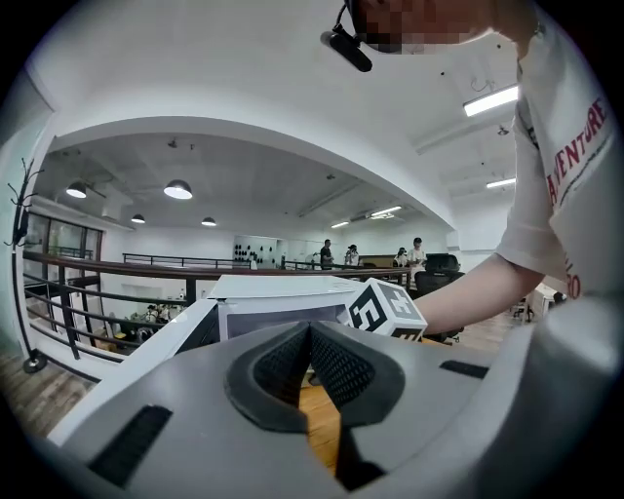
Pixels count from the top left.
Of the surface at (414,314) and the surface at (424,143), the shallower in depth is the surface at (414,314).
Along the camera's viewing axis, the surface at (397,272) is 1.631 metres out.
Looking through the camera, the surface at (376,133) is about 1.628 metres away.
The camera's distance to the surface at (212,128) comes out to 0.813 metres.
